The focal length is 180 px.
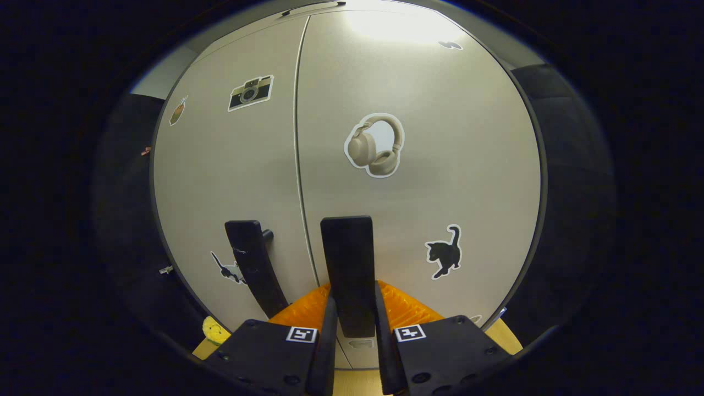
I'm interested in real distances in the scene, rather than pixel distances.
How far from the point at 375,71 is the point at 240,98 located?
0.410 ft

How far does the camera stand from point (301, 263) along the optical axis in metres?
0.139

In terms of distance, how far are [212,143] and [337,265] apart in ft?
0.552

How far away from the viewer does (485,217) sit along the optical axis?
0.127 metres

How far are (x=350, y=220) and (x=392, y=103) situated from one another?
103mm

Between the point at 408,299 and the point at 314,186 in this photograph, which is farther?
the point at 314,186

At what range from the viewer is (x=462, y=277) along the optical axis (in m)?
0.139

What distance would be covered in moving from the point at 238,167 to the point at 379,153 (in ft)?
0.383

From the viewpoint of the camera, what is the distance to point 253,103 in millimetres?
113

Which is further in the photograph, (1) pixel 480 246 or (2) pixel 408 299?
(1) pixel 480 246

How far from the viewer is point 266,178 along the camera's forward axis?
0.126m

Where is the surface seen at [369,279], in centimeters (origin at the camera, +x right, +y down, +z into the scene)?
(1.1, 5.6, 10.2)

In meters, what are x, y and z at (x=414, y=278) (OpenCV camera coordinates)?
(0.056, 0.079, 0.140)

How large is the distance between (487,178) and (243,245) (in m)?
0.200

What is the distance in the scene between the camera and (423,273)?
13.9cm

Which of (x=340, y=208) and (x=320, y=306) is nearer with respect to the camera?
(x=320, y=306)

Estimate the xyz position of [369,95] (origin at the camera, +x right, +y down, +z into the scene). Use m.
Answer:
(0.012, -0.093, 0.112)

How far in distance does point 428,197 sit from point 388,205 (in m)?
0.032

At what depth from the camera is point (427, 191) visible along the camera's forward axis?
0.408 ft

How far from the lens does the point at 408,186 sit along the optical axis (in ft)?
0.408

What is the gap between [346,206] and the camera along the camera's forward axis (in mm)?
128
